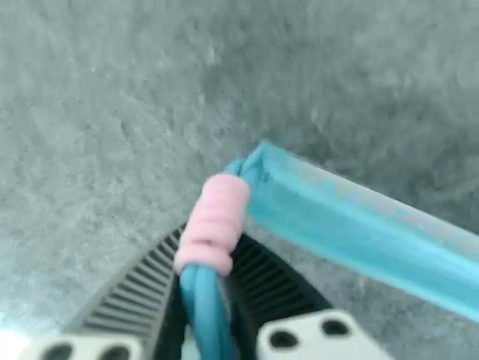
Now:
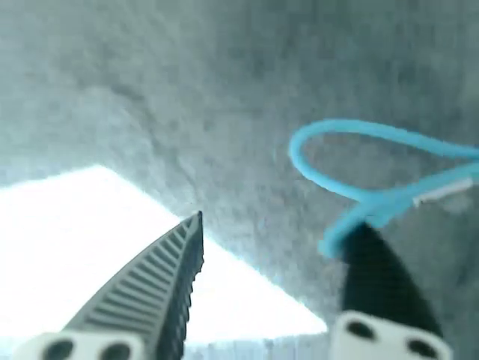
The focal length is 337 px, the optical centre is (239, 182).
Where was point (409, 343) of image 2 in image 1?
on the gripper
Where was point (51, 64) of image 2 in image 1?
out of view
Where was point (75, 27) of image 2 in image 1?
out of view
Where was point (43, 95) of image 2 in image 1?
out of view
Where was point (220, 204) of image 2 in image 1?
[26, 299]
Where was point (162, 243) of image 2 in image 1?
on the gripper
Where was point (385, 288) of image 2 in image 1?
on the gripper
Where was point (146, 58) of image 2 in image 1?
out of view
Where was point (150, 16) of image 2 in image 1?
out of view
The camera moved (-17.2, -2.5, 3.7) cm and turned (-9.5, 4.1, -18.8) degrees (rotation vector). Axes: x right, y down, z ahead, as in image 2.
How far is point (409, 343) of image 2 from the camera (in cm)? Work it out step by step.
In image 1: it moves with the camera, so can't triangulate
Depth by eye: about 7.5 cm
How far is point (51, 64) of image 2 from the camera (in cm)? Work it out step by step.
In image 1: out of view, so can't triangulate
Depth by eye: about 18.5 cm
